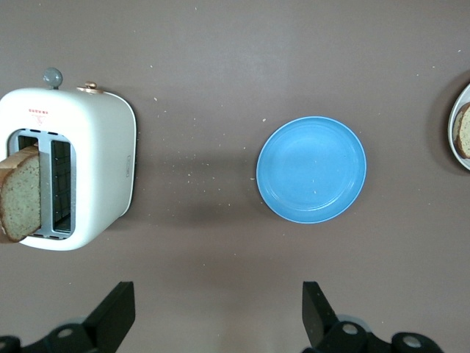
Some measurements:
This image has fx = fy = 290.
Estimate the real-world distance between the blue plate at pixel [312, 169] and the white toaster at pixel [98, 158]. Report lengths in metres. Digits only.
0.359
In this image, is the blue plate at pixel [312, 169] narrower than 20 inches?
yes
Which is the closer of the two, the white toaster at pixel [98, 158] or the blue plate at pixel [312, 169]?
white toaster
